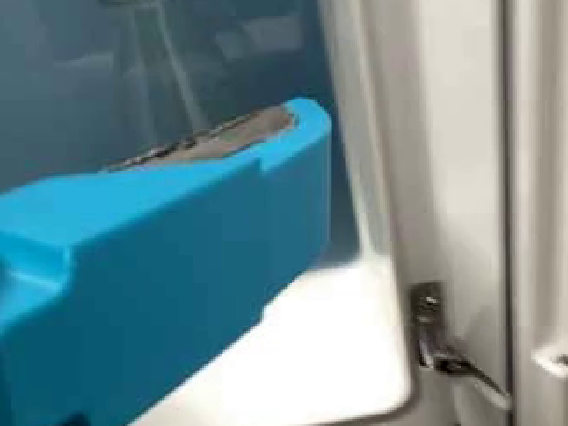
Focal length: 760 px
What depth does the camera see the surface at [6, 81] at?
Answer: about 39.4 centimetres
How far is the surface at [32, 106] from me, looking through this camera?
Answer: about 40.1 centimetres
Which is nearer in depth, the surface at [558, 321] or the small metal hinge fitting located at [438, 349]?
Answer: the surface at [558, 321]
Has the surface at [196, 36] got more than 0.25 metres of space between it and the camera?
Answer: yes
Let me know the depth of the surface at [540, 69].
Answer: about 14.9 centimetres
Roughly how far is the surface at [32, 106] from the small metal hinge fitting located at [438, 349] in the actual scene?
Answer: about 26.4 centimetres
